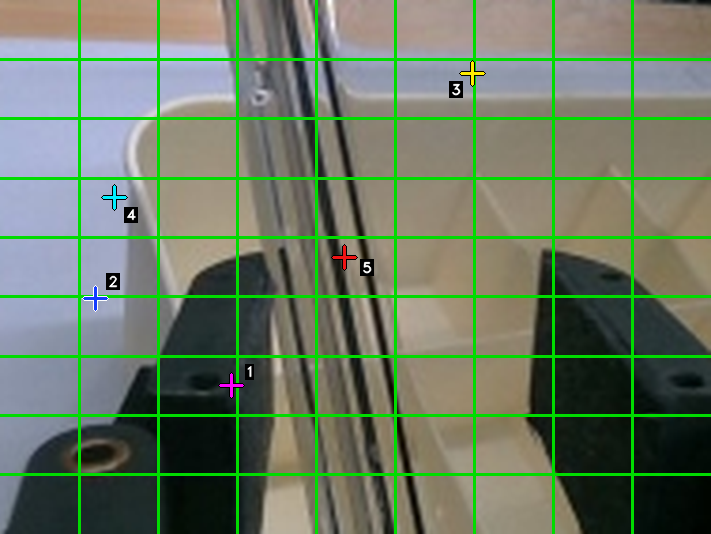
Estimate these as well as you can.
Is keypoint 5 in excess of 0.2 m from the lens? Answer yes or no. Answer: no
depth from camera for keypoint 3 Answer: around 0.180 m
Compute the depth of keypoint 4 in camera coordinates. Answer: around 0.280 m
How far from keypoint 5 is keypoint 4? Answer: around 0.206 m
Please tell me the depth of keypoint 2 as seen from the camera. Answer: around 0.247 m
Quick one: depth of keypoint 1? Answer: around 0.077 m
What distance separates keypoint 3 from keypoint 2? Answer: around 0.136 m
